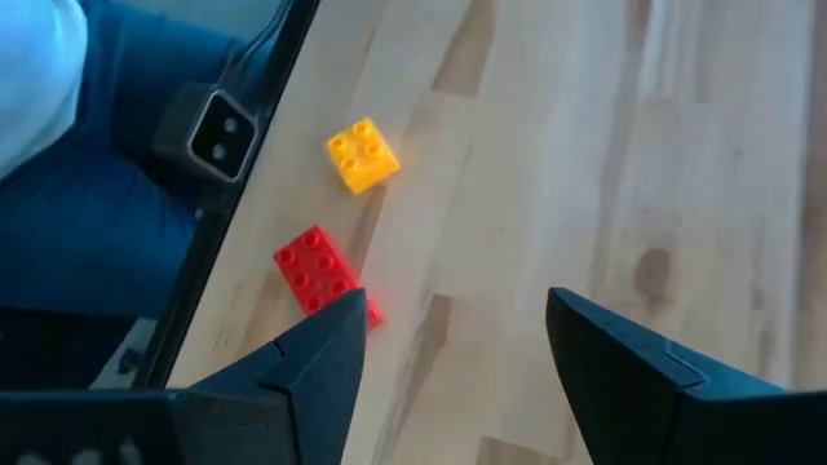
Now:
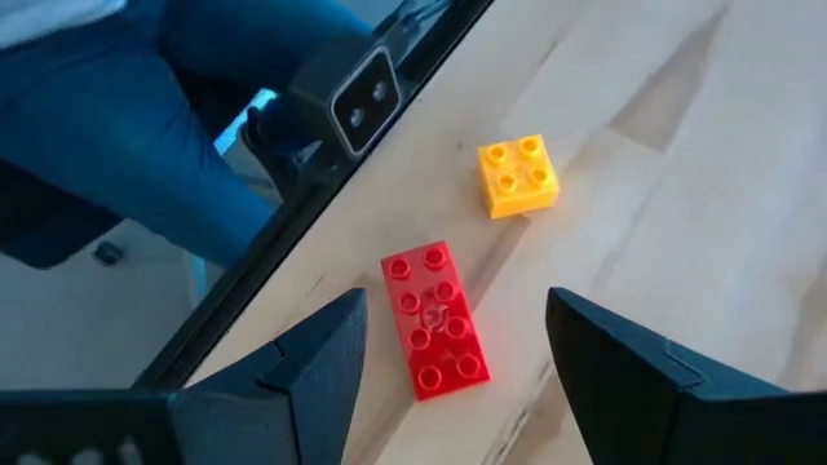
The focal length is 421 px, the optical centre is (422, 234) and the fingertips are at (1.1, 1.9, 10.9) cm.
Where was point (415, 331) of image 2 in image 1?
[311, 300]
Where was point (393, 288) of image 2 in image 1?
[286, 273]
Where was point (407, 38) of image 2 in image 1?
[243, 73]
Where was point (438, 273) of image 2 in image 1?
[318, 250]
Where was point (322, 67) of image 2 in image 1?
[172, 123]
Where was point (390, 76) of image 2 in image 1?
[235, 111]
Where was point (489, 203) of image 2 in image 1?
[346, 184]
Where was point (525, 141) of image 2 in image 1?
[357, 126]
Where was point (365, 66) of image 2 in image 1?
[206, 110]
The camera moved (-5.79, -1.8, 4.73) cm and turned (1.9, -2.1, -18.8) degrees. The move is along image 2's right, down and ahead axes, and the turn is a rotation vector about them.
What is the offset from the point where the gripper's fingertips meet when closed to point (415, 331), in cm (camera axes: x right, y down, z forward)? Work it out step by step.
In image 1: (311, 300)
Lens distortion: small
Without the rotation = (311, 300) rotated by (-1.9, 2.1, 18.8) degrees = (309, 277)
Disparity in x = 309 - 415 = -106 px
Pixels from centre = 309 - 422 = -113 px
Depth = (focal length * move right - pixels from centre * move ahead) / disparity = (421 * (-5.79) - (-113) * 4.73) / (-106) = (-2437.59 - (-534.49)) / (-106) = -1903.1 / (-106) = 18.0 cm
Right of the camera = (x - centre x) * depth / focal length = (415 - 422) * 18.0 / 421 = -0.3 cm
Down from the camera = (y - centre y) * depth / focal length = (331 - 234) * 18.0 / 421 = 4.1 cm
Offset = (right, down, depth) - fingertips = (-0.3, 4.1, 18.0) - (1.1, 1.9, 10.9) = (-1.4, 2.2, 7.1) cm
Between the fingers? no
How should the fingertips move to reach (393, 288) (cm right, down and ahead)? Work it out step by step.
In image 1: (286, 273)
Lens distortion: small
Without the rotation = (286, 273) rotated by (-1.9, 2.1, 18.8) degrees = (295, 243)
Disparity in x = 295 - 393 = -98 px
Pixels from centre = 295 - 422 = -127 px
Depth = (focal length * move right - pixels from centre * move ahead) / disparity = (421 * (-5.79) - (-127) * 4.73) / (-98) = (-2437.59 - (-600.71)) / (-98) = -1836.88 / (-98) = 18.7 cm
Right of the camera = (x - centre x) * depth / focal length = (393 - 422) * 18.7 / 421 = -1.3 cm
Down from the camera = (y - centre y) * depth / focal length = (288 - 234) * 18.7 / 421 = 2.4 cm
Offset = (right, down, depth) - fingertips = (-1.3, 2.4, 18.7) - (1.1, 1.9, 10.9) = (-2.4, 0.5, 7.8) cm
Between the fingers? no
